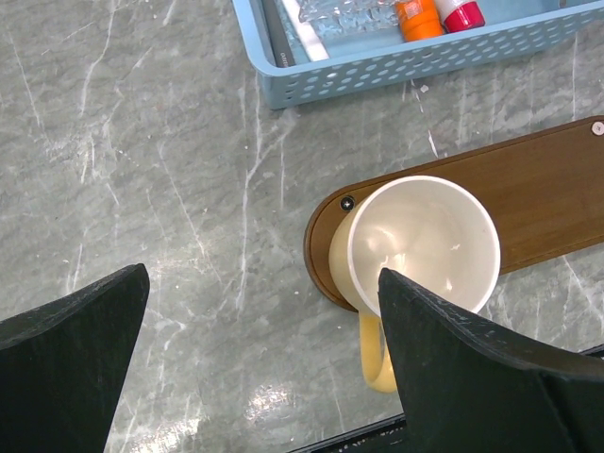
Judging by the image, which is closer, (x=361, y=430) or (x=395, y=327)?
(x=395, y=327)

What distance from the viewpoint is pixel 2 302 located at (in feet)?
0.981

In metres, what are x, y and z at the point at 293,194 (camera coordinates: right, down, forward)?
(-0.008, -0.026, 0.338)

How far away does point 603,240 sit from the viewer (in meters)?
0.340

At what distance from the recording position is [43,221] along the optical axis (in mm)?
309

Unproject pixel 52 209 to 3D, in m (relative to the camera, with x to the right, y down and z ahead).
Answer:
(-0.199, -0.014, 0.311)

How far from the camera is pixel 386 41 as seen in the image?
35.8cm

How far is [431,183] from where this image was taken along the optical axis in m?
0.219

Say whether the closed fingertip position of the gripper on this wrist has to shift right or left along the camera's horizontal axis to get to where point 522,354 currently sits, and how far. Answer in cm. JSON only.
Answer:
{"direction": "right", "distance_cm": 5.5}

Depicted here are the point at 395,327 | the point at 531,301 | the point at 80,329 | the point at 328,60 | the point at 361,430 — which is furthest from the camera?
the point at 531,301

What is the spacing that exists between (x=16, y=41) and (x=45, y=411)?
1.166 ft

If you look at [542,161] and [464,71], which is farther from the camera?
[464,71]

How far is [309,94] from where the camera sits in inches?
12.49

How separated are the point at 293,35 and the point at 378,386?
0.281 m

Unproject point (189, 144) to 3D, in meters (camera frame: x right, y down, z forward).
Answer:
(-0.093, -0.067, 0.330)

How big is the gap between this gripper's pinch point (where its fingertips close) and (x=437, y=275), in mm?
153

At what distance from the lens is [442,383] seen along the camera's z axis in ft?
0.310

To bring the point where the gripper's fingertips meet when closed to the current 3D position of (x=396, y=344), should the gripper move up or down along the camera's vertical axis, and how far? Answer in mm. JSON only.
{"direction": "down", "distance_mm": 18}

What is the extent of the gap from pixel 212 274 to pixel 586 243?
0.987ft

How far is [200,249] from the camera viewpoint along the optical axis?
323 millimetres

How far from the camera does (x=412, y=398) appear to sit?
11.3cm

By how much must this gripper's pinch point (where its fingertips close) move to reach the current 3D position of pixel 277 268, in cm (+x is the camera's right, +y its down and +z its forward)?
(-0.5, 1.6, 18.2)

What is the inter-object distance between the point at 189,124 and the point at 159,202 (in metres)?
0.070

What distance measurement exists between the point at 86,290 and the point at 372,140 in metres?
0.284

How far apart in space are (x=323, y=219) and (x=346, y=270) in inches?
4.05

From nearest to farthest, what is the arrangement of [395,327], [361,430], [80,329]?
[80,329], [395,327], [361,430]

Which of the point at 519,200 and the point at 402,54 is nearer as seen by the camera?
the point at 402,54
